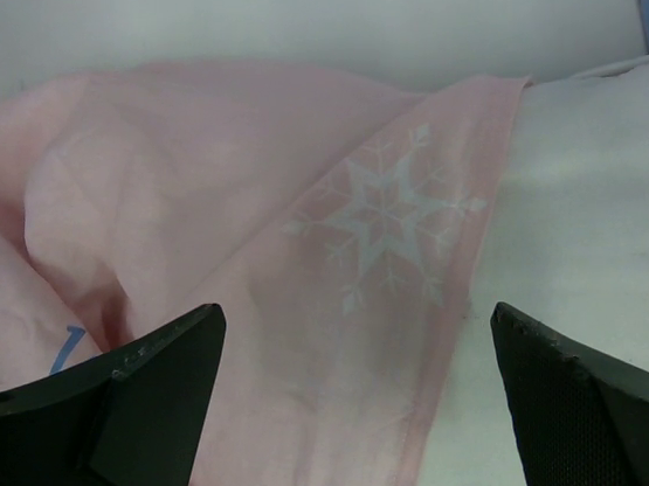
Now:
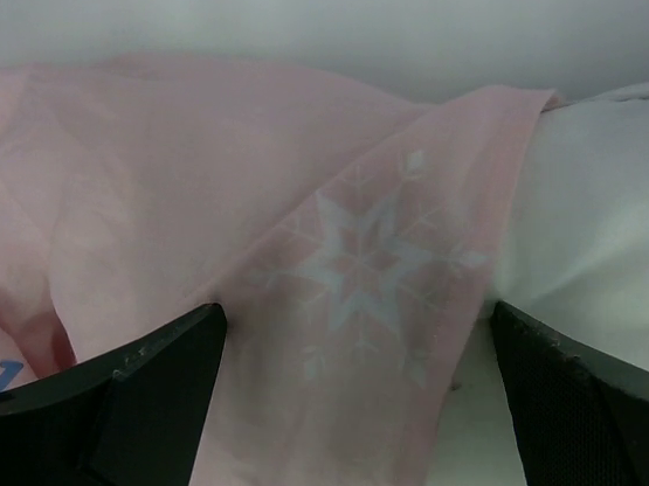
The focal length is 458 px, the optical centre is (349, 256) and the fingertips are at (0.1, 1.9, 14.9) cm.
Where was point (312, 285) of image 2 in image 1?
[343, 233]
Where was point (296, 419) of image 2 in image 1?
[332, 344]
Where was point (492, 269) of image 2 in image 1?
[492, 210]
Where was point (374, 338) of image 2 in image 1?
[401, 272]
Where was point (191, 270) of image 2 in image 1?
[239, 228]
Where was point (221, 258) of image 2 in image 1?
[262, 220]
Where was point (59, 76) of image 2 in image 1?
[111, 79]
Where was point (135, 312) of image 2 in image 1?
[192, 268]
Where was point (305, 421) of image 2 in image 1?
[340, 345]
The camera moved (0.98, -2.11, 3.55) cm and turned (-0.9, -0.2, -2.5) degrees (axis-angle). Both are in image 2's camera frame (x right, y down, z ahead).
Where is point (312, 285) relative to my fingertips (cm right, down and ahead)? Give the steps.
Same point in image 1: (343, 233)
Lens distortion: small
Corrected for the turn = (343, 233) rotated by (0.9, 0.2, 2.5) degrees = (346, 226)
Shift in y = 226 - 285 = -59 px
Pixels from centre = 226 - 256 = -30 px
Depth = (focal length × move down - pixels from centre × move ahead) / shift = (458 × (-2.11) - (-30) × 3.55) / (-59) = (-966.38 - (-106.5)) / (-59) = -859.88 / (-59) = 14.6 cm
Right of the camera = (x - centre x) × depth / focal length = (312 - 349) × 14.6 / 458 = -1.2 cm
Down from the camera = (y - centre y) × depth / focal length = (285 - 256) × 14.6 / 458 = 0.9 cm
Offset = (right, down, depth) - fingertips = (-1.2, 0.9, 14.6) - (0.1, 1.9, 14.9) = (-1.3, -1.0, -0.3) cm
Between the fingers? maybe
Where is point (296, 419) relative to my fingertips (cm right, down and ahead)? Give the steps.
Same point in image 1: (332, 344)
Lens distortion: small
Corrected for the turn = (332, 344) rotated by (0.9, 0.2, 2.5) degrees = (330, 336)
Shift in y = 336 - 419 = -83 px
Pixels from centre = 336 - 256 = 80 px
Depth = (focal length × move down - pixels from centre × move ahead) / shift = (458 × (-2.11) - 80 × 3.55) / (-83) = (-966.38 - 284) / (-83) = -1250.38 / (-83) = 15.1 cm
Right of the camera = (x - centre x) × depth / focal length = (296 - 349) × 15.1 / 458 = -1.7 cm
Down from the camera = (y - centre y) × depth / focal length = (419 - 256) × 15.1 / 458 = 5.4 cm
Offset = (right, down, depth) - fingertips = (-1.7, 5.4, 15.1) - (0.1, 1.9, 14.9) = (-1.8, 3.5, 0.2) cm
Between the fingers? no
